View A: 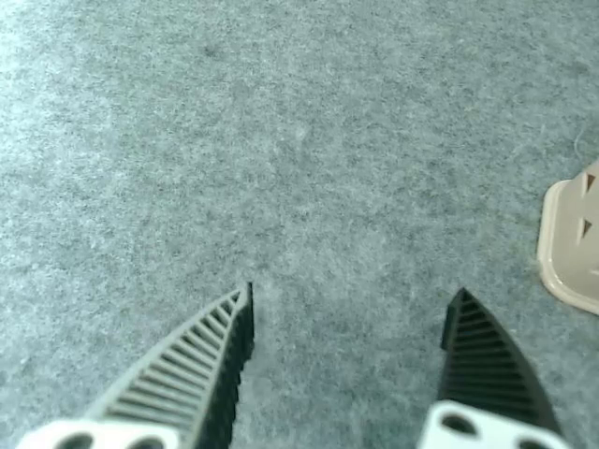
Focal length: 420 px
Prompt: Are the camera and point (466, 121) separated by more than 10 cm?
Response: Yes.

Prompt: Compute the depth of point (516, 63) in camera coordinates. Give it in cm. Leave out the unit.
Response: 23.5

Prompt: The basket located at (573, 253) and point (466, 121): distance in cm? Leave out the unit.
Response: 8.1

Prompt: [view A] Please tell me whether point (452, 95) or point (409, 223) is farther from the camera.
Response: point (452, 95)

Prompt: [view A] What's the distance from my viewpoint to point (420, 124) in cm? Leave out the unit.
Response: 21.1

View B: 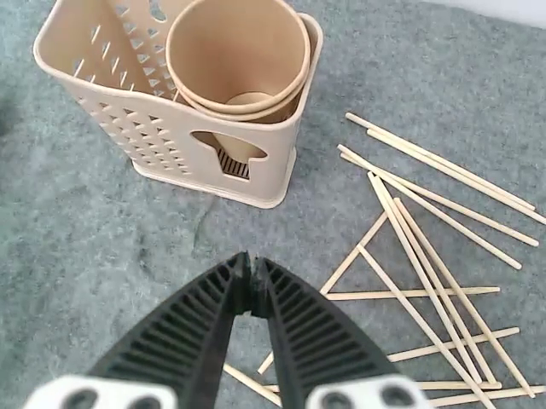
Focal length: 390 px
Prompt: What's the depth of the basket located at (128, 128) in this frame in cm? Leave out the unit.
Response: 26.1

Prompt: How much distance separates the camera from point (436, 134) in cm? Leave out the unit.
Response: 38.1

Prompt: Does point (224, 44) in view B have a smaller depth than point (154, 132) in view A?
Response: No.

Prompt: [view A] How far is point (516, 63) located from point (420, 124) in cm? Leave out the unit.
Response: 7.5

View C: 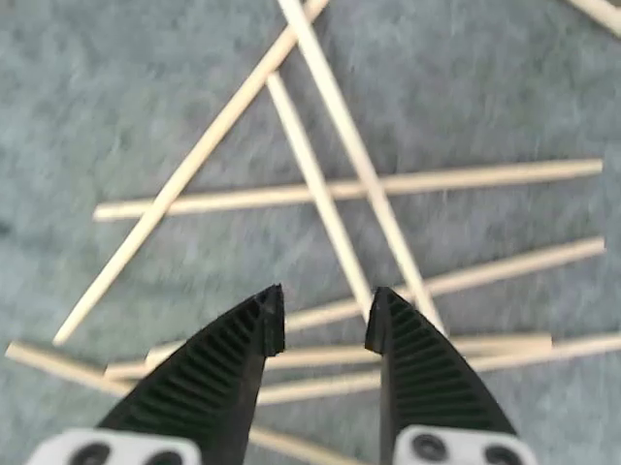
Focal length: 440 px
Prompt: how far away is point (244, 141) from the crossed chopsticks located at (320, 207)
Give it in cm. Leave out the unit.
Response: 3.9

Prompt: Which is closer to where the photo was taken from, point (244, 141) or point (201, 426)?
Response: point (201, 426)

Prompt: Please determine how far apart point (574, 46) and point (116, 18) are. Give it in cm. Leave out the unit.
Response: 16.3

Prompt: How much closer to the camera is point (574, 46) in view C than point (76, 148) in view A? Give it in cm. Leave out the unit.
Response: 2.6

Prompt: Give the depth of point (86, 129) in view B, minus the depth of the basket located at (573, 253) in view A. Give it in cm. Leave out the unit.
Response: 21.6

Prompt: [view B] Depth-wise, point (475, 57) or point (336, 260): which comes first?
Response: point (336, 260)

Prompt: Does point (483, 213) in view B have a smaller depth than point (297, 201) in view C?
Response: No.

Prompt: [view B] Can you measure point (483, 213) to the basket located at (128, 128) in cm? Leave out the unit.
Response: 31.3

